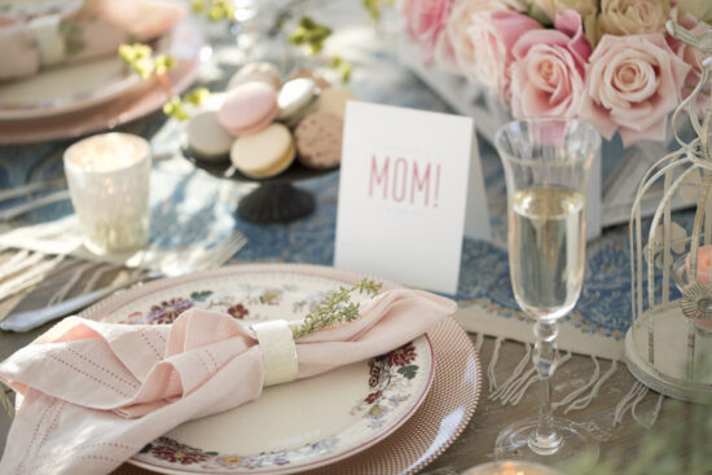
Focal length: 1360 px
Does the white place card appear closer to the camera than the glass foot in this picture? Answer yes or no.
=> no
Would you say the champagne flute is behind the point at x=194, y=135, depth-wise, from the camera's view? Answer yes or no.
=> no
Distance of the champagne flute seen at x=546, y=263 relative to the green herb sprig seen at x=335, y=308? Tell me briefly.
=> Roughly 15.4 cm.
